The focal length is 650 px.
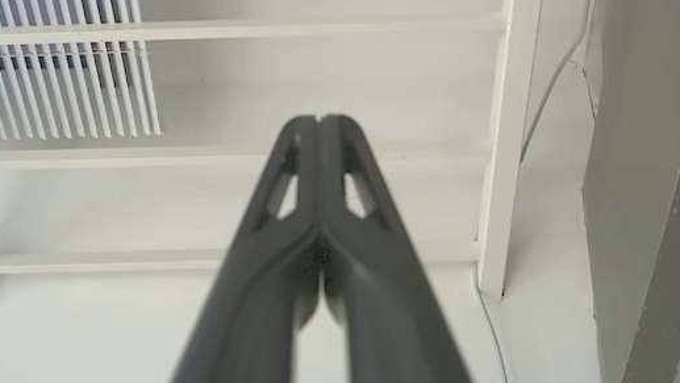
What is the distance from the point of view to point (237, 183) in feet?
3.496

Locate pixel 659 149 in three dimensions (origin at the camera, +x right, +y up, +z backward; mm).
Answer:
(393, 54, -810)

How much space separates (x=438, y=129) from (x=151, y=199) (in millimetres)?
500

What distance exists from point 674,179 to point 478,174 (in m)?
0.334

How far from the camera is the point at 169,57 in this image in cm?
105.3

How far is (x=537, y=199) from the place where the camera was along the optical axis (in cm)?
108.0

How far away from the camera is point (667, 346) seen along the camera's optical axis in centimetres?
93.6

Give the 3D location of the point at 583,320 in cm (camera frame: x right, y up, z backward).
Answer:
(37.8, -19.3, -106.2)

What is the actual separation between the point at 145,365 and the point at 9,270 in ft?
0.847

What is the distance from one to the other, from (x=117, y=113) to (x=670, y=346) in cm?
85.1

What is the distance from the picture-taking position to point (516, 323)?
1055mm

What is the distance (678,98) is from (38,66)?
2.762 feet

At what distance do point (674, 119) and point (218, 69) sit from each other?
676 mm

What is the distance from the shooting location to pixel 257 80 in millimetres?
1081

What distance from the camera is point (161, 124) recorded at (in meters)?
1.002

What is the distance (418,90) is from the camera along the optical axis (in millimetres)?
1090

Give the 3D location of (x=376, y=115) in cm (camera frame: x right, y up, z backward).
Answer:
(6.7, 13.4, -111.1)

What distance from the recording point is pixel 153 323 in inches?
40.94
